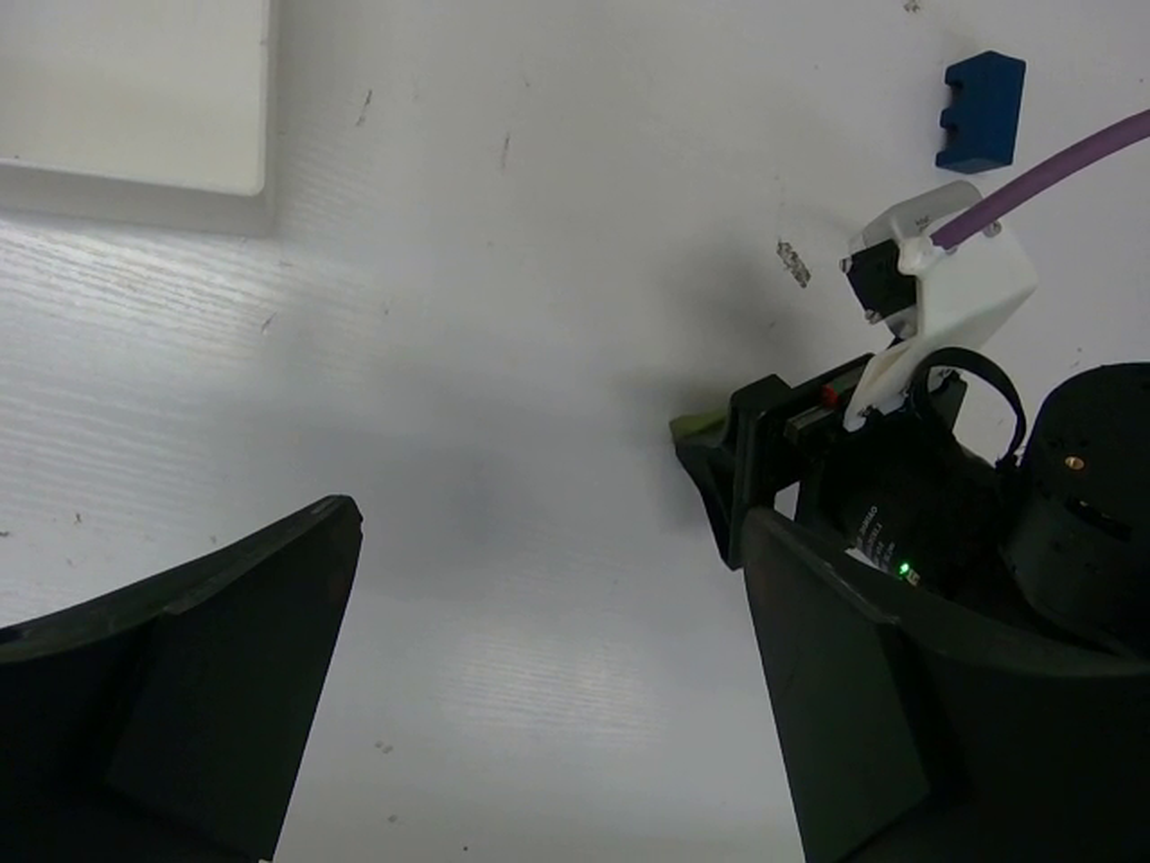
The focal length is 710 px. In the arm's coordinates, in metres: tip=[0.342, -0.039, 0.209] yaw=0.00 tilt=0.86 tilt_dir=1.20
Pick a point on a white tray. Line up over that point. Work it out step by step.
White tray: pixel (137, 103)
Spot straight below the gripper: (399, 431)
Gap right in the image: about -0.101 m
Gap up in the image: about 0.133 m
Image right, in the arm's axes = (cos(yaw), sin(yaw)) = (cos(0.00), sin(0.00)) = (1.000, 0.000)
Image up, in the arm's axes = (-sin(yaw), cos(yaw)) = (0.000, 1.000)
Move = gap right * image right + gap up * image up = -0.101 * (1.000, 0.000) + 0.133 * (0.000, 1.000) = (-0.101, 0.133) m
Goal = tip + move = (0.342, -0.039) + (-0.101, 0.133) = (0.241, 0.094) m
Distance to move = sqrt((-0.101)^2 + 0.133^2) = 0.167 m
Lined up before the move (within 0.02 m)? 0.167 >= 0.02, so no
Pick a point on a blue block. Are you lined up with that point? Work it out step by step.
Blue block: pixel (980, 121)
Spot straight below the gripper: (399, 431)
Gap right in the image: about 0.325 m
Gap up in the image: about 0.175 m
Image right, in the arm's axes = (cos(yaw), sin(yaw)) = (cos(0.00), sin(0.00)) = (1.000, 0.000)
Image up, in the arm's axes = (-sin(yaw), cos(yaw)) = (0.000, 1.000)
Move = gap right * image right + gap up * image up = 0.325 * (1.000, 0.000) + 0.175 * (0.000, 1.000) = (0.325, 0.175) m
Goal = tip + move = (0.342, -0.039) + (0.325, 0.175) = (0.667, 0.136) m
Distance to move = sqrt(0.325^2 + 0.175^2) = 0.369 m
Lined up (within 0.02 m)? 0.369 >= 0.02, so no
